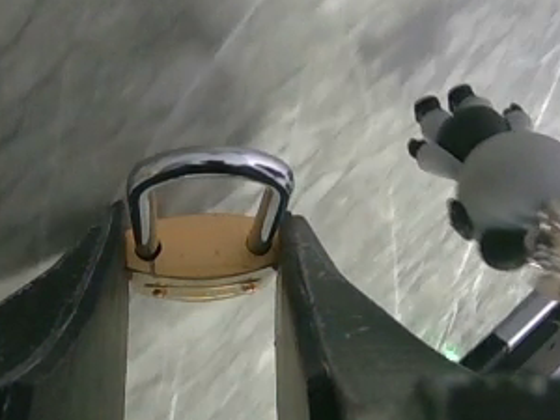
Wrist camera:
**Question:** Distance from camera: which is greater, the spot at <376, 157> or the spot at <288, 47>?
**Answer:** The spot at <376, 157>

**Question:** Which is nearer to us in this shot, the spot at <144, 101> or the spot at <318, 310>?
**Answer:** The spot at <318, 310>

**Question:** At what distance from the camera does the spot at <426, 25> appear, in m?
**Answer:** 0.188 metres

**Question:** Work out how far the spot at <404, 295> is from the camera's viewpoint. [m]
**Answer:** 0.279 metres

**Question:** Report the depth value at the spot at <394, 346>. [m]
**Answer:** 0.083 metres

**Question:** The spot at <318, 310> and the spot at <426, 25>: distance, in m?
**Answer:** 0.117 metres

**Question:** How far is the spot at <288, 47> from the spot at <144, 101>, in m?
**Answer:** 0.037 metres

